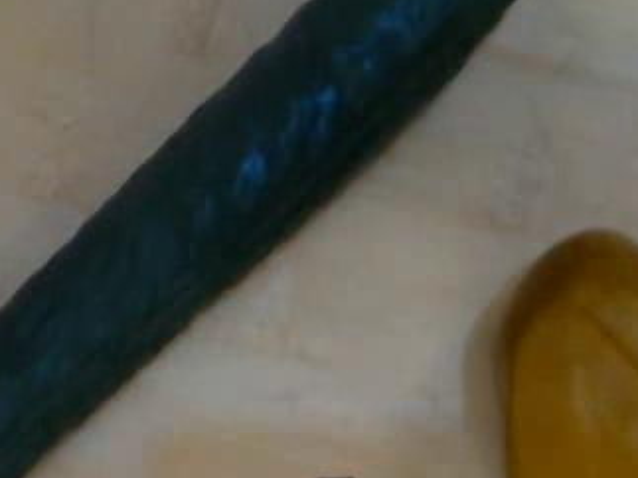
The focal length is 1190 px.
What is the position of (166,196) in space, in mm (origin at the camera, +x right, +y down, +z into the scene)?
(-36, -10, 286)

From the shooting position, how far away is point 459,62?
303mm

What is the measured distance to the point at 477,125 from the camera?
0.316m

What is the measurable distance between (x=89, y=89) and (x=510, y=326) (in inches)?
5.30

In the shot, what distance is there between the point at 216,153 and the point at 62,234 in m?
0.061

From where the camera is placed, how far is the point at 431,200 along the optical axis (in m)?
0.314

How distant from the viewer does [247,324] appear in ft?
1.030

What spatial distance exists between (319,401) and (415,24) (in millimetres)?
98

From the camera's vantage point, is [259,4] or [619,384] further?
[259,4]

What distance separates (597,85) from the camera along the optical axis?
1.031ft

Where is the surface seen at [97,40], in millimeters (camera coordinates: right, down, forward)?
(-60, -54, 334)

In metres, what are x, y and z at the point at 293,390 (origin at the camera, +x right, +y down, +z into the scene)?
(-0.007, 0.039, 0.309)

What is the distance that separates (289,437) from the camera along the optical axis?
307 mm

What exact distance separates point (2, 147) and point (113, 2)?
0.049m

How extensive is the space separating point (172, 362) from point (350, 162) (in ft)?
0.234

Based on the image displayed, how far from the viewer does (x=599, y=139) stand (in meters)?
0.312

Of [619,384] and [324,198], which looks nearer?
[619,384]

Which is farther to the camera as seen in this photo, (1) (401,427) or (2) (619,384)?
(1) (401,427)

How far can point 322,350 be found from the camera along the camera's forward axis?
12.21 inches

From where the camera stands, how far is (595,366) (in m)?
0.251
